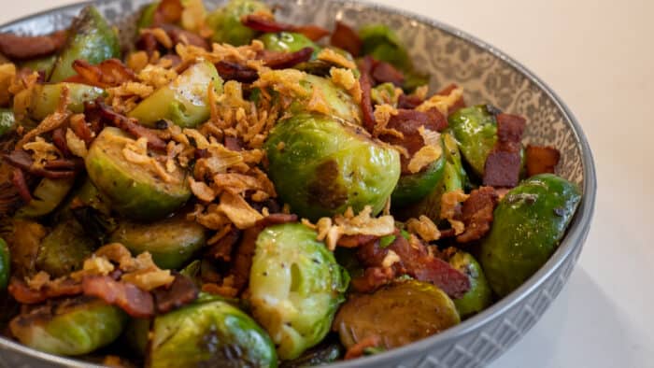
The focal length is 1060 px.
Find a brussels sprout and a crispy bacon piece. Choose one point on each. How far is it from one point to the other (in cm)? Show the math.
Brussels sprout: pixel (294, 287), depth ≈ 28.5 cm
Crispy bacon piece: pixel (281, 27), depth ≈ 39.8 cm
Gap in the image plane ≈ 8.7 cm
Depth gap = 39.8 − 28.5 = 11.3 cm
Distance = √(gap in the image plane² + depth gap²) = √(8.7² + 11.3²) = 14.3 cm
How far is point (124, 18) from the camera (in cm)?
42.9
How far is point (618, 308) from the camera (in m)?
0.363
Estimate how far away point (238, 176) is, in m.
0.305
